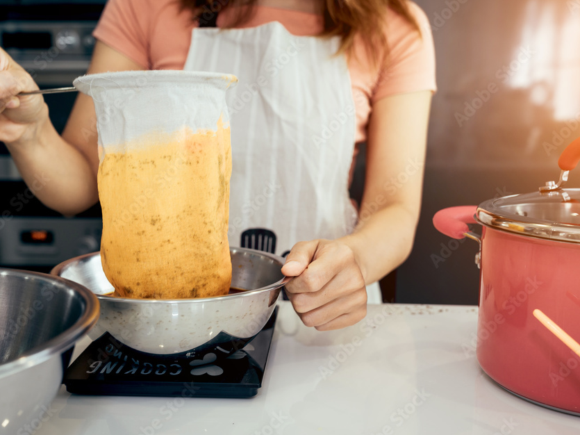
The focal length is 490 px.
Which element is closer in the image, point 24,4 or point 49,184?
point 49,184

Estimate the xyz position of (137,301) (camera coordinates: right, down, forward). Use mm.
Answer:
(-133, 74, 430)

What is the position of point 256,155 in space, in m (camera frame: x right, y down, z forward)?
(-0.07, -0.12, 0.98)

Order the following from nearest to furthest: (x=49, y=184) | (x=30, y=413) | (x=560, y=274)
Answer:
(x=30, y=413) < (x=560, y=274) < (x=49, y=184)

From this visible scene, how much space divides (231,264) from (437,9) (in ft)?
3.54

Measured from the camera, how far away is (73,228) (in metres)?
1.52

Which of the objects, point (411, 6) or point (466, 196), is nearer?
point (411, 6)

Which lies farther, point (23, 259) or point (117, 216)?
point (23, 259)

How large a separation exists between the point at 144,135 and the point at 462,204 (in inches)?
45.1

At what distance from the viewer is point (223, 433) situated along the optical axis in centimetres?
42

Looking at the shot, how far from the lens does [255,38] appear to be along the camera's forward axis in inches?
38.0

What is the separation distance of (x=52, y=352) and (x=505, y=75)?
4.50 ft

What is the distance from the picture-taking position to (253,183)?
3.25 ft

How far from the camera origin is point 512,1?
1299mm

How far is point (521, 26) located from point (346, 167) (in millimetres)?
724

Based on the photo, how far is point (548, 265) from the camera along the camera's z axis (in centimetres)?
42

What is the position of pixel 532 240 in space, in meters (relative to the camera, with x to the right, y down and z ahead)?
(0.21, 0.02, 0.42)

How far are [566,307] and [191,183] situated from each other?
14.2 inches

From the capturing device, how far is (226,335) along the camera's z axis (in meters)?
0.47

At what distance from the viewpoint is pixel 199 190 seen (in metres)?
0.49

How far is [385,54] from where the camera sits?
97 centimetres

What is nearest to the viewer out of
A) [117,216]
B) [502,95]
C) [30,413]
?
[30,413]

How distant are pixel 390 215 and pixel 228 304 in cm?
49
